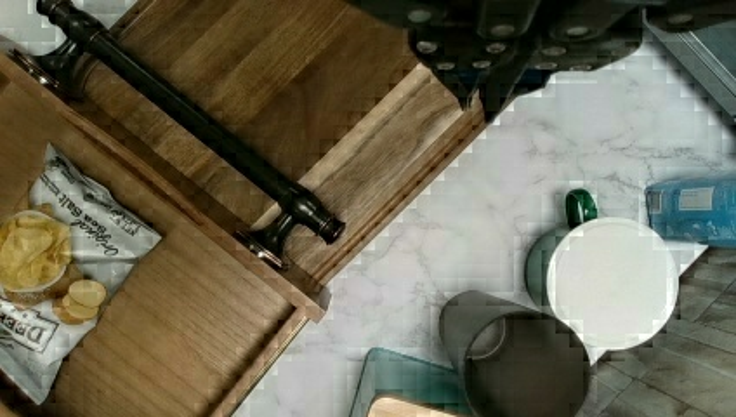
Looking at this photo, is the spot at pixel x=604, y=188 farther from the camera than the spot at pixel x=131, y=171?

yes

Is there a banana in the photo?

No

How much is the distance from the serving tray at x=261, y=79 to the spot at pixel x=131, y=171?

about 0.159 meters

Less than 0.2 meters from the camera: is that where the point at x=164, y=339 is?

no

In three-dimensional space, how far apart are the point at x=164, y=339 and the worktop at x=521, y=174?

about 0.374 meters

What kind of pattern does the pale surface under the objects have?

A marble pattern

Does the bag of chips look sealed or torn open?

It looks sealed

